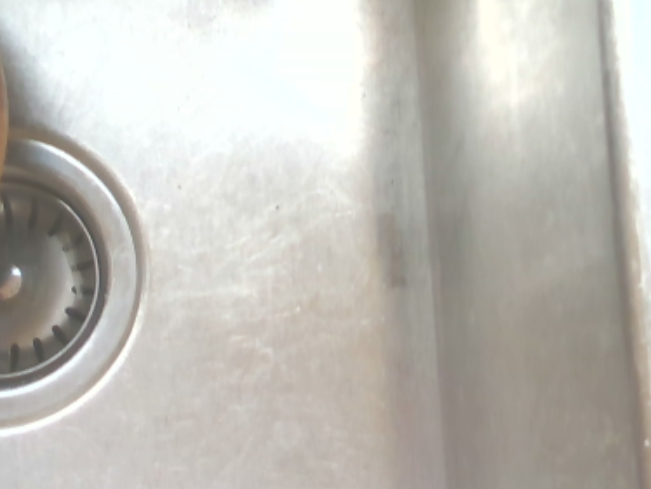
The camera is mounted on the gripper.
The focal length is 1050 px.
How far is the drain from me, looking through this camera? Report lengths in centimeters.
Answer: 40.2 cm
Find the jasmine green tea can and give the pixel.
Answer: I can't see the jasmine green tea can here.
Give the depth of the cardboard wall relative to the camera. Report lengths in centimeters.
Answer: I can't tell, because I don't see any cardboard wall.
